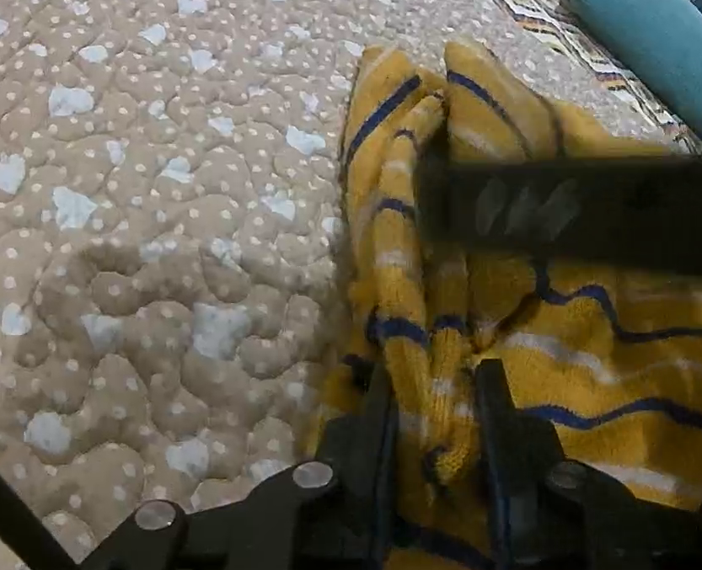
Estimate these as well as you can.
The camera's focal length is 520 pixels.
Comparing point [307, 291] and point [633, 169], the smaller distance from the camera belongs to point [633, 169].
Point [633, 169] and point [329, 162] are 15.7 centimetres apart.
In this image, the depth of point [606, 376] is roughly 13.5 centimetres.
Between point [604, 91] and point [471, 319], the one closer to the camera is point [471, 319].
